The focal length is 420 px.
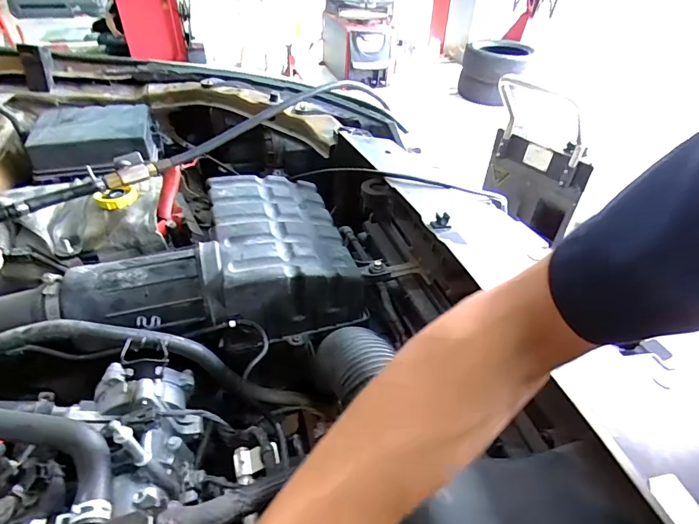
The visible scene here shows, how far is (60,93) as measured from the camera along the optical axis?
77.2 centimetres

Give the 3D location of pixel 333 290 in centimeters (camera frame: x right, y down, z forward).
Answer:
(-2.1, 3.8, 55.0)

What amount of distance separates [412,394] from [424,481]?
5.0cm

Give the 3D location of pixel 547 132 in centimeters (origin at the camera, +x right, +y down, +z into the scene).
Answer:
(63.0, -41.2, 132.7)

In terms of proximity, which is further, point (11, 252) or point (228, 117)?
point (228, 117)

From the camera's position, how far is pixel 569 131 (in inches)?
54.93

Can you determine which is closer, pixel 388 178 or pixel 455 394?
pixel 455 394

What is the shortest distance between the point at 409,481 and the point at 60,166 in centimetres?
72.3

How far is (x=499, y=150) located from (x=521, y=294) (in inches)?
47.58

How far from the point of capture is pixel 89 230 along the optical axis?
557mm

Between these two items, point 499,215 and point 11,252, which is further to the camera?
point 499,215

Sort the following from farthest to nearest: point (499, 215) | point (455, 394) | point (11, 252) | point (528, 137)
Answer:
point (528, 137) → point (499, 215) → point (11, 252) → point (455, 394)

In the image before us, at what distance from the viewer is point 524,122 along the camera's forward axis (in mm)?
1251

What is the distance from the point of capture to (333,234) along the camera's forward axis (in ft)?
2.013

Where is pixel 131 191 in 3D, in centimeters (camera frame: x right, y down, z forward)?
(-31.6, -10.2, 60.5)

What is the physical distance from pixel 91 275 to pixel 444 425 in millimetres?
430

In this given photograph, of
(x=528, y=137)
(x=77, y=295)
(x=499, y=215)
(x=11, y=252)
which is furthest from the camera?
(x=528, y=137)

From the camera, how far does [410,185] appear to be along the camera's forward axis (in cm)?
61.5

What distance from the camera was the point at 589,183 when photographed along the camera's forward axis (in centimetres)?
118.1

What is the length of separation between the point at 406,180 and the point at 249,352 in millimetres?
330

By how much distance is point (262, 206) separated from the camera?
2.020ft

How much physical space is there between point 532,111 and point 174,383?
1.203m

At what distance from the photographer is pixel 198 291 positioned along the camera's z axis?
0.488 metres
